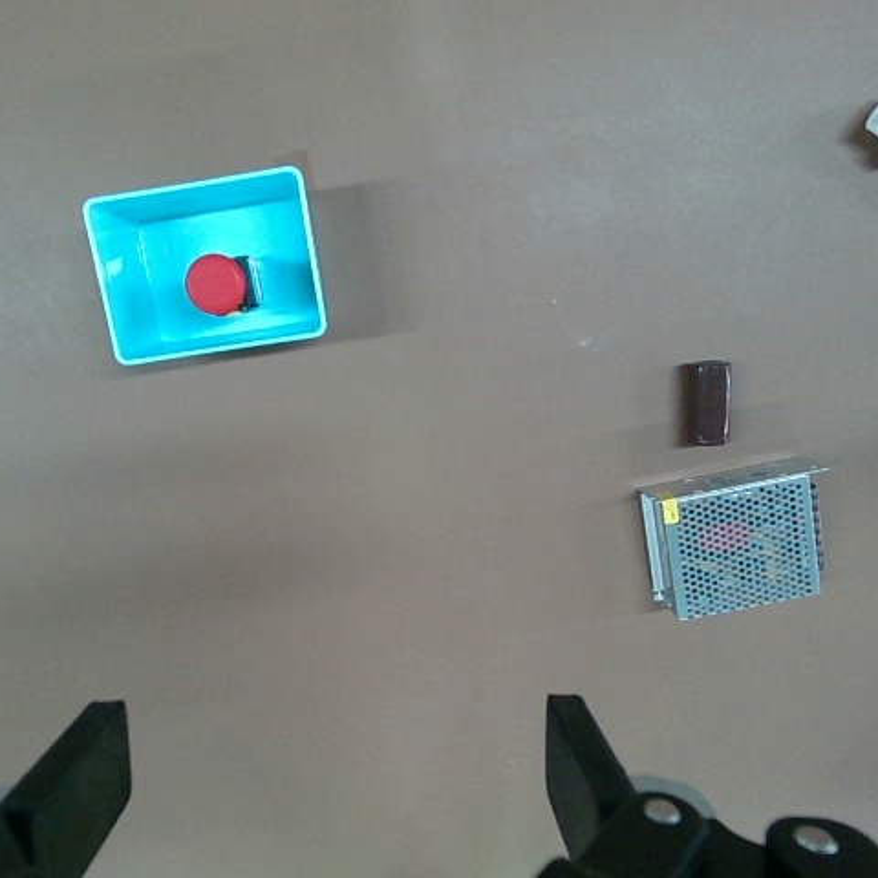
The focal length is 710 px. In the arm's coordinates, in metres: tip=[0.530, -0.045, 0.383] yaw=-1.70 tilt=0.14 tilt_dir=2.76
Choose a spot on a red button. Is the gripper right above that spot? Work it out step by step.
Red button: pixel (216, 284)
Where the gripper would land: (390, 415)
Error right in the picture: about -0.107 m
Error up in the picture: about 0.100 m
Picture right, in the arm's axes = (cos(yaw), sin(yaw)) = (cos(-1.70), sin(-1.70)) = (-0.129, -0.992)
Picture up, in the arm's axes = (-sin(yaw), cos(yaw)) = (0.992, -0.129)
Move = error right * picture right + error up * picture up = -0.107 * (-0.129, -0.992) + 0.100 * (0.992, -0.129) = (0.113, 0.093) m
Goal = tip + move = (0.530, -0.045) + (0.113, 0.093) = (0.643, 0.048) m
Distance to move = sqrt(0.113^2 + 0.093^2) = 0.146 m
Lined up (within 0.02 m)? 0.146 >= 0.02, so no
